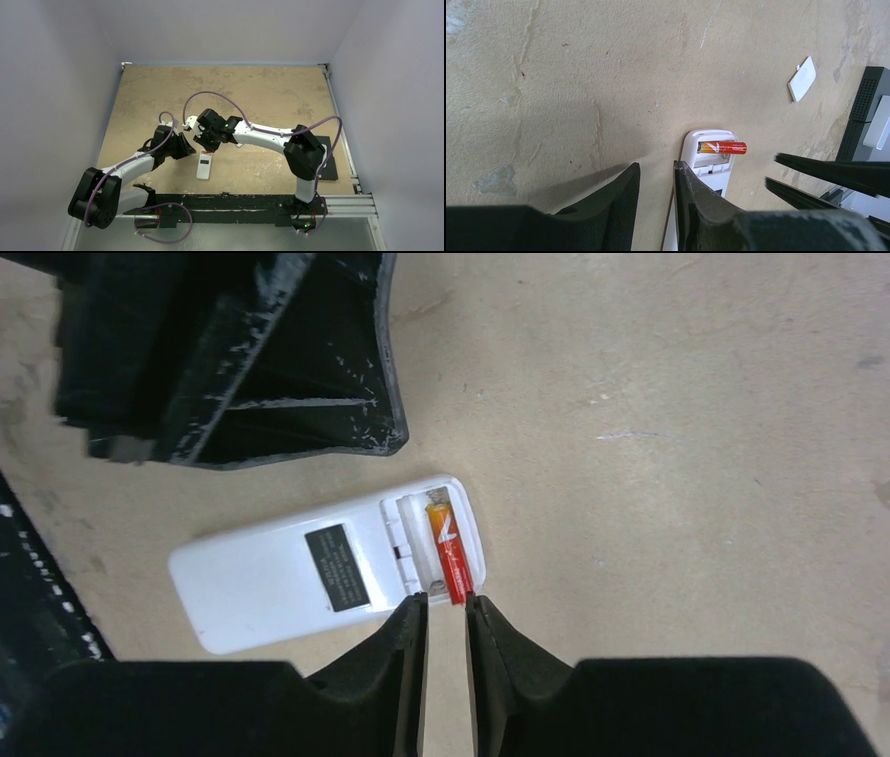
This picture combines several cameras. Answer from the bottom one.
> What's the along-axis gap between the gripper tips and the flat white remote control seen at (274, 584)?
A: 6cm
B: 3cm
B
> I need to center on the flat white remote control seen at (274, 584). Shift left or right?
A: right
B: left
B
